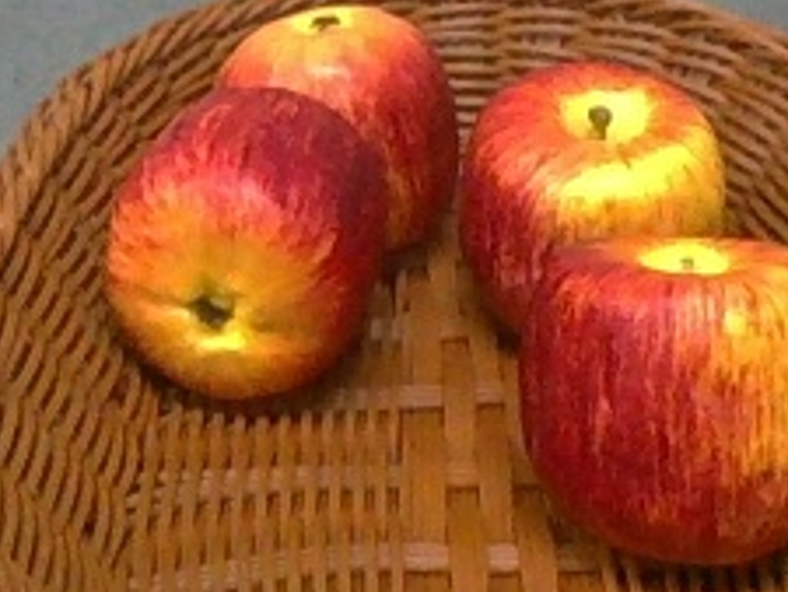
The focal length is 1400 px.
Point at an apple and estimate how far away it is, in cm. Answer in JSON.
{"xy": [681, 355], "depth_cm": 26.3}
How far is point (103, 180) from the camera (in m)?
0.365
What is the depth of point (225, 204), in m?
0.312
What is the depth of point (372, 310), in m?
0.382
